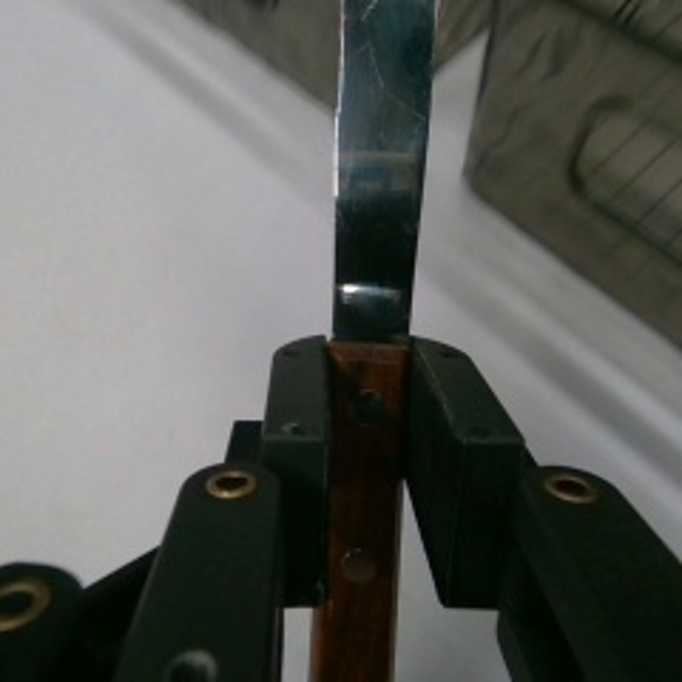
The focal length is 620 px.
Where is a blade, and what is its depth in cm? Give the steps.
Location: (390, 95)
Opposite edges: (336, 167), (422, 172)
Apparent size = √((422 − 336)² + (172 − 167)²) = 86 px
True size ≈ 1.2 cm
Distance from the camera = focal length × true size ÷ apparent size = 620 × 1.2 ÷ 86 = 8.7 cm
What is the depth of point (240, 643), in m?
0.05
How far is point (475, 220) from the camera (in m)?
0.19
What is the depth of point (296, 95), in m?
0.22
